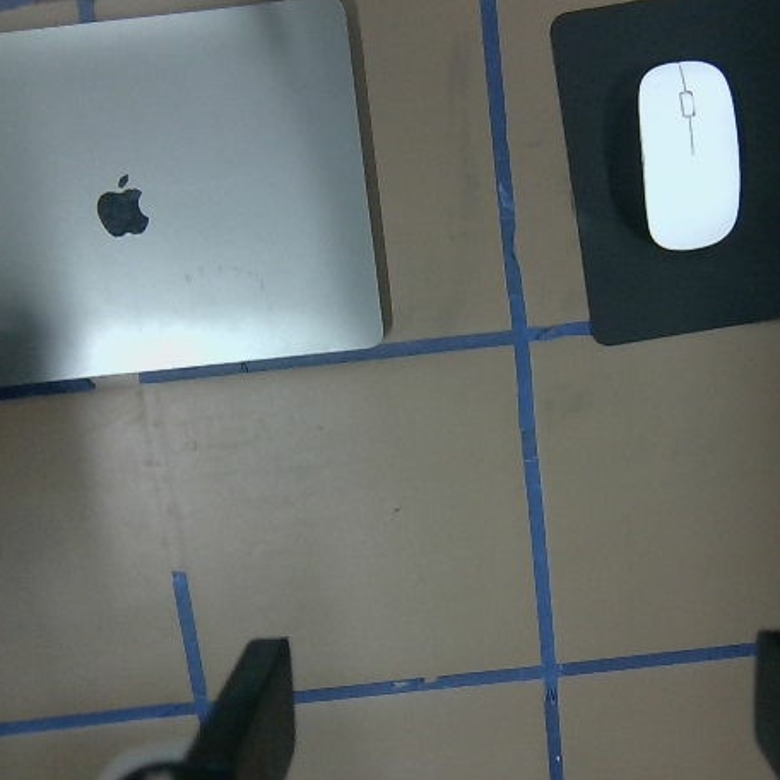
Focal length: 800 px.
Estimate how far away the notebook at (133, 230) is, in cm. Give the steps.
True size ~ 21.4 cm
Opposite edges: (110, 22), (149, 371)
Apparent size = sqrt((149 - 110)**2 + (371 - 22)**2) = 351 px
Distance from the camera = focal length * true size / apparent size = 800 * 21.4 / 351 = 48.8 cm
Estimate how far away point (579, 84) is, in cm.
49.4
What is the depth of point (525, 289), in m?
0.52
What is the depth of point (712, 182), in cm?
47.9
